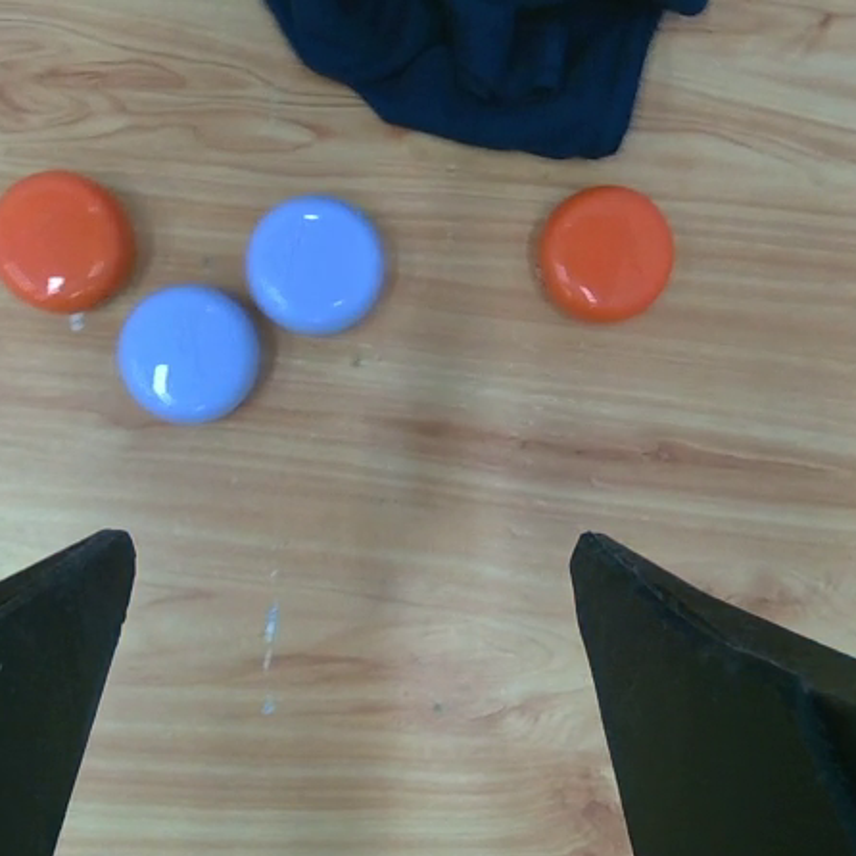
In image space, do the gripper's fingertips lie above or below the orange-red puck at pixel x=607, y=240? Below
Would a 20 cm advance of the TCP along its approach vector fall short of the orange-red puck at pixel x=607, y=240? Nope
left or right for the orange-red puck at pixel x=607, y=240 Right!
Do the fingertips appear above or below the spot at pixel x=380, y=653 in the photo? Above
